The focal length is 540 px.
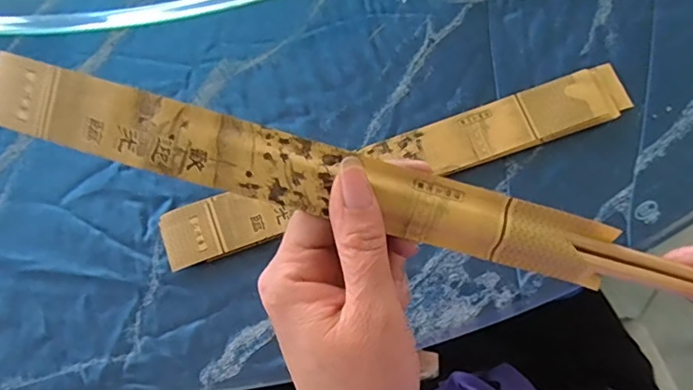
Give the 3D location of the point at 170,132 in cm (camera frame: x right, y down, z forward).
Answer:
(-7.0, -2.5, 21.3)

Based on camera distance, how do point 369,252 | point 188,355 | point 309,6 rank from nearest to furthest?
point 369,252
point 188,355
point 309,6

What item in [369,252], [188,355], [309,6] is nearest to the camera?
[369,252]

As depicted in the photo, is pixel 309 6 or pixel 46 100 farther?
pixel 309 6

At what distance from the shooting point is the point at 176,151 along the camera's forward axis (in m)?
0.214

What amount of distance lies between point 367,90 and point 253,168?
141 mm

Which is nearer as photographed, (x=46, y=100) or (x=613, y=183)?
(x=46, y=100)

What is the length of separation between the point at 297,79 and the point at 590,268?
202 millimetres

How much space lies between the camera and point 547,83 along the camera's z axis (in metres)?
0.327

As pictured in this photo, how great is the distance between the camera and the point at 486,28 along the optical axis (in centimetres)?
34.6

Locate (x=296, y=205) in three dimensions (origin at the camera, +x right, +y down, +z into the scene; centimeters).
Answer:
(-2.0, 0.4, 21.8)

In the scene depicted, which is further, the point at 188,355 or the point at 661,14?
the point at 661,14

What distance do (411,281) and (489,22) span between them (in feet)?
0.564

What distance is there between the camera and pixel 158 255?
1.012ft

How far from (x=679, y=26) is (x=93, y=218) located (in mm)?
382

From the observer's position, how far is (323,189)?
0.215 meters

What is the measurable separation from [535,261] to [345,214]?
0.080 metres

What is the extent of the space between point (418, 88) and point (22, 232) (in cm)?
24.9

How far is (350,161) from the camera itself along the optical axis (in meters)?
0.208

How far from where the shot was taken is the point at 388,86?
336mm

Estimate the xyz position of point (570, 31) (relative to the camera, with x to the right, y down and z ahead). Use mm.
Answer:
(140, -103, 346)

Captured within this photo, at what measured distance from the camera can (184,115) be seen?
8.41 inches

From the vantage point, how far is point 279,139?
0.215m
